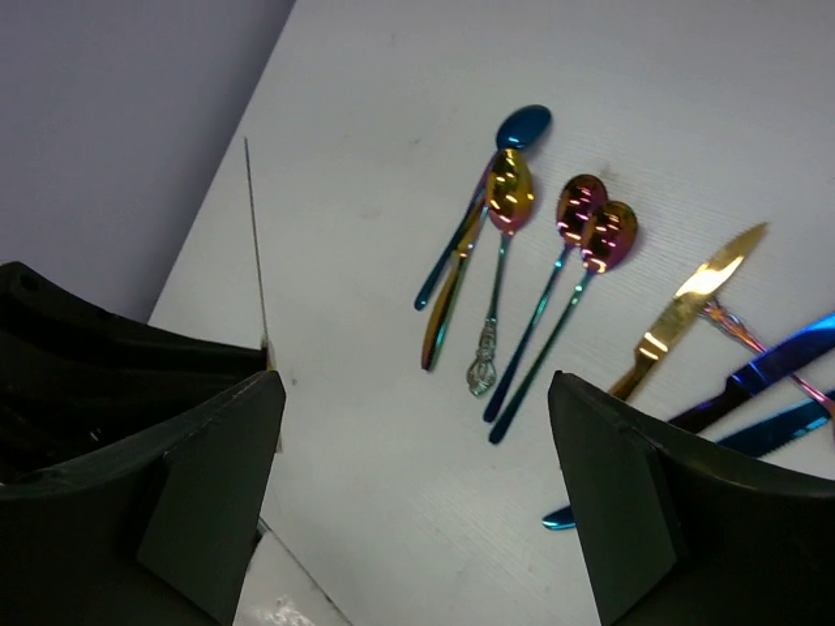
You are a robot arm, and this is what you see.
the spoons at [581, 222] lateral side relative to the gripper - right
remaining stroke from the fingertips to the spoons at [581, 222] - 222 millimeters
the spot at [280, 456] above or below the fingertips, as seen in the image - below
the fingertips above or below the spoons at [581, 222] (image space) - below
